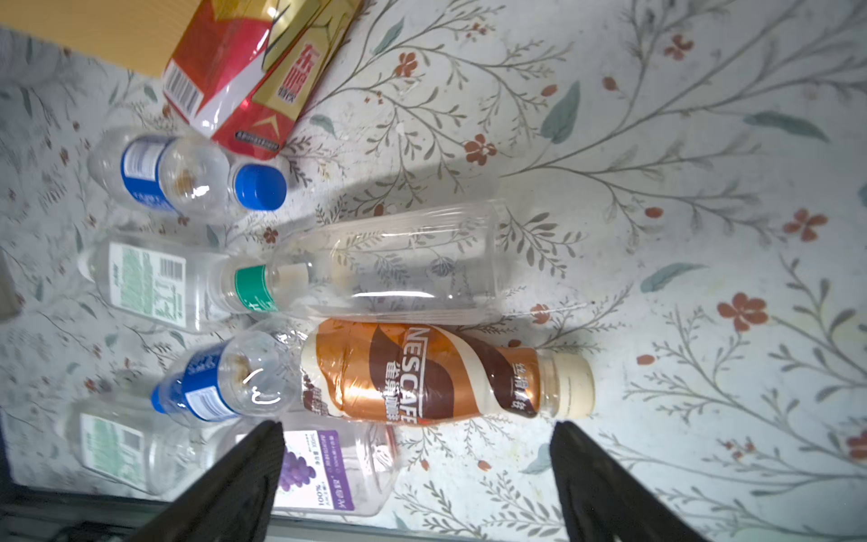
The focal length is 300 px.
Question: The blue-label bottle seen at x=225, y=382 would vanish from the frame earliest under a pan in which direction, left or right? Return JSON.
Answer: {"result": "right"}

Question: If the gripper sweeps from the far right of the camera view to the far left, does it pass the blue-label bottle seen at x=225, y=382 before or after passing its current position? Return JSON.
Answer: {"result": "after"}

